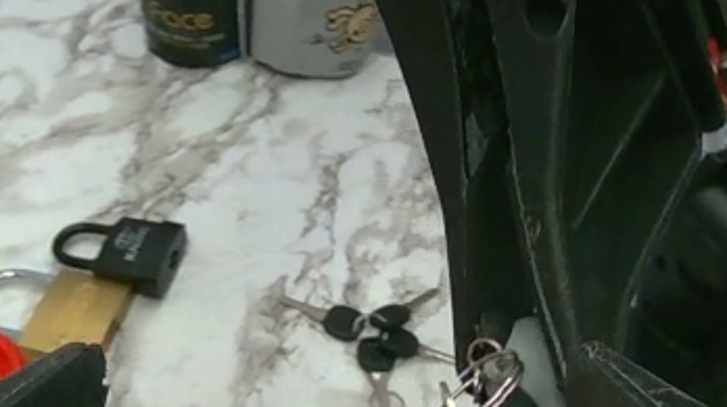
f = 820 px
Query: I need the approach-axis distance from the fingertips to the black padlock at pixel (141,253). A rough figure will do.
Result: About 28 centimetres, forward only.
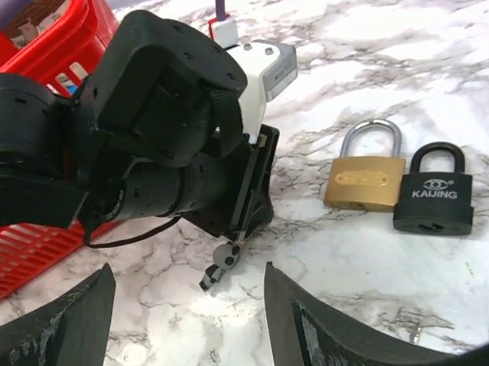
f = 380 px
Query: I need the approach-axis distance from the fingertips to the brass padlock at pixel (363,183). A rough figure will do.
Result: About 18 centimetres, forward only.
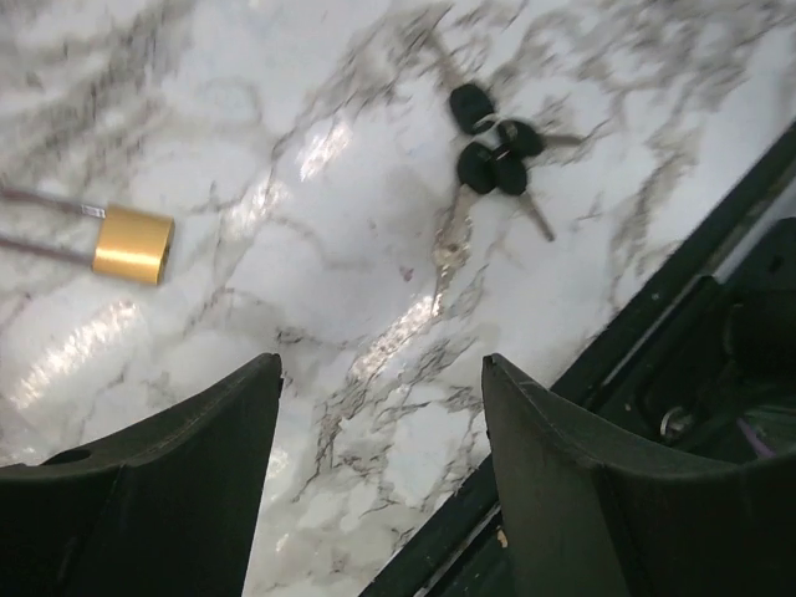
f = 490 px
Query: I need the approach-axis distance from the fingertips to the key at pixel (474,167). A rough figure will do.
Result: About 15 centimetres, forward only.
